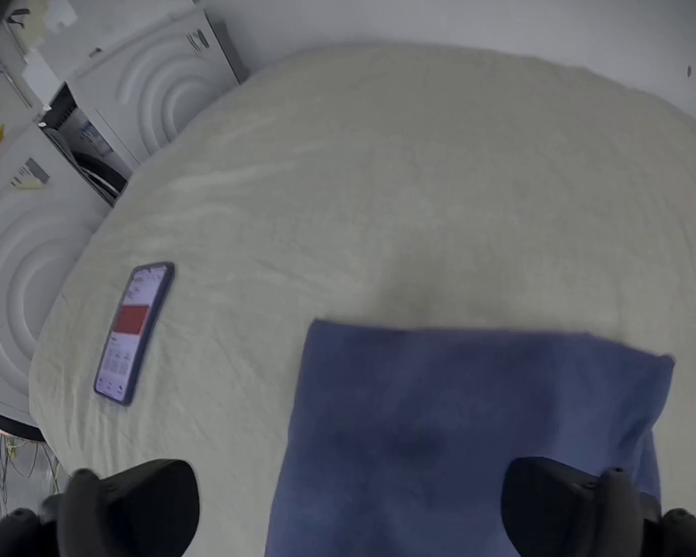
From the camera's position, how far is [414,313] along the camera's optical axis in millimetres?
199

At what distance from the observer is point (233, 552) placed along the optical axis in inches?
4.96

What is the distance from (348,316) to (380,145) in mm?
217

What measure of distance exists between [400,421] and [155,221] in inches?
16.10

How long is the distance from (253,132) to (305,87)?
184mm

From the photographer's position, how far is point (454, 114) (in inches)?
13.18

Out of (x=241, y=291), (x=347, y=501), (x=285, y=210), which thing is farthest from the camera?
(x=285, y=210)

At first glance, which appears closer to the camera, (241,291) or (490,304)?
(490,304)

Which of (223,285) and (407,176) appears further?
(407,176)

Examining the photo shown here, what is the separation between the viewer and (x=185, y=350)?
22.6cm

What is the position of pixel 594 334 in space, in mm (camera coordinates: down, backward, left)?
(34, -159, -186)

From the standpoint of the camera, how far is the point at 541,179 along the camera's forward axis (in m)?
0.245

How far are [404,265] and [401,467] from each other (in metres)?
0.147

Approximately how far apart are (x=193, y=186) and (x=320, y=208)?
0.232 metres

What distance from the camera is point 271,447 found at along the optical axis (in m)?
0.168

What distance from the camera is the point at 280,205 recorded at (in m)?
0.294

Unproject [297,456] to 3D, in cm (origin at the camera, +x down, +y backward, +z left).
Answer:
(11.2, -15.5, 3.3)

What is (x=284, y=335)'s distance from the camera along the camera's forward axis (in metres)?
0.212

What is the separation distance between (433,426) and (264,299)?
16.5 centimetres

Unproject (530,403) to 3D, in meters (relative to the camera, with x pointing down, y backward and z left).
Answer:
(0.077, -0.148, -0.120)

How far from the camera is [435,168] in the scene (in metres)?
0.276

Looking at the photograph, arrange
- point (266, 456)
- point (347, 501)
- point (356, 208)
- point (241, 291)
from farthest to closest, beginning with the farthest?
1. point (356, 208)
2. point (241, 291)
3. point (266, 456)
4. point (347, 501)

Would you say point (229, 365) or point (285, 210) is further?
point (285, 210)
